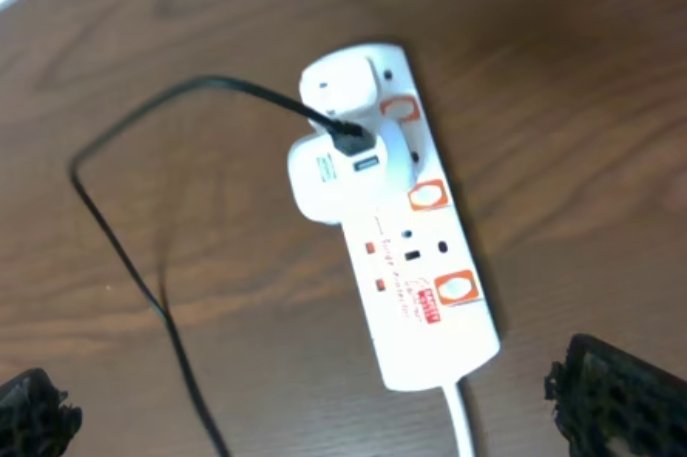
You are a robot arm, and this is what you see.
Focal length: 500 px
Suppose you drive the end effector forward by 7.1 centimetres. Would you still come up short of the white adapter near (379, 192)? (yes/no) yes
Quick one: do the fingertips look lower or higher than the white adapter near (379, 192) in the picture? lower
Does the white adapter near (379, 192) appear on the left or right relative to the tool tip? right
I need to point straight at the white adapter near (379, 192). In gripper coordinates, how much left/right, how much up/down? right 4.6 centimetres; down 3.0 centimetres
